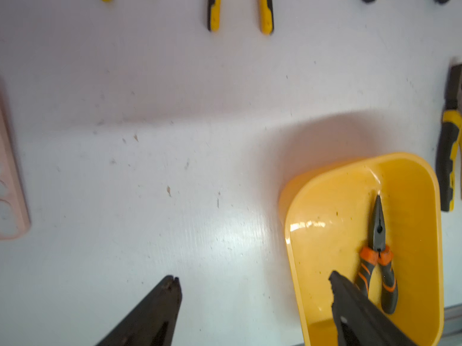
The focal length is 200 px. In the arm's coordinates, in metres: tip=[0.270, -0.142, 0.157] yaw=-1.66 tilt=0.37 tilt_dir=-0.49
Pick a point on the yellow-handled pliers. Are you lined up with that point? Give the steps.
Yellow-handled pliers: pixel (459, 114)
Going straight down, the gripper lands at: (234, 202)
Error right in the picture: about 0.276 m
Error up in the picture: about 0.098 m
Picture right, in the arm's axes = (cos(yaw), sin(yaw)) = (cos(-1.66), sin(-1.66)) = (-0.089, -0.996)
Picture up, in the arm's axes = (-sin(yaw), cos(yaw)) = (0.996, -0.089)
Move = error right * picture right + error up * picture up = 0.276 * (-0.089, -0.996) + 0.098 * (0.996, -0.089) = (0.073, -0.284) m
Goal = tip + move = (0.270, -0.142) + (0.073, -0.284) = (0.343, -0.426) m
Length of the move = sqrt(0.073^2 + (-0.284)^2) = 0.293 m
Lined up (within 0.02 m)? 0.293 >= 0.02, so no
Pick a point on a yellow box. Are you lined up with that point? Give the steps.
Yellow box: pixel (328, 199)
Going straight down, the gripper lands at: (234, 202)
Error right in the picture: about 0.117 m
Error up in the picture: about 0.000 m
Picture right, in the arm's axes = (cos(yaw), sin(yaw)) = (cos(-1.66), sin(-1.66)) = (-0.089, -0.996)
Picture up, in the arm's axes = (-sin(yaw), cos(yaw)) = (0.996, -0.089)
Move = error right * picture right + error up * picture up = 0.117 * (-0.089, -0.996) + 0.000 * (0.996, -0.089) = (-0.010, -0.117) m
Goal = tip + move = (0.270, -0.142) + (-0.010, -0.117) = (0.260, -0.259) m
Length of the move = sqrt((-0.010)^2 + (-0.117)^2) = 0.117 m
Lined up (within 0.02 m)? 0.117 >= 0.02, so no
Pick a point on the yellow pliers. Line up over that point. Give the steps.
Yellow pliers: pixel (266, 10)
Going straight down, the gripper lands at: (234, 202)
Error right in the picture: about 0.033 m
Error up in the picture: about 0.189 m
Picture right, in the arm's axes = (cos(yaw), sin(yaw)) = (cos(-1.66), sin(-1.66)) = (-0.089, -0.996)
Picture up, in the arm's axes = (-sin(yaw), cos(yaw)) = (0.996, -0.089)
Move = error right * picture right + error up * picture up = 0.033 * (-0.089, -0.996) + 0.189 * (0.996, -0.089) = (0.185, -0.050) m
Goal = tip + move = (0.270, -0.142) + (0.185, -0.050) = (0.455, -0.192) m
Length of the move = sqrt(0.185^2 + (-0.050)^2) = 0.192 m
Lined up already (within 0.02 m)? 0.192 >= 0.02, so no
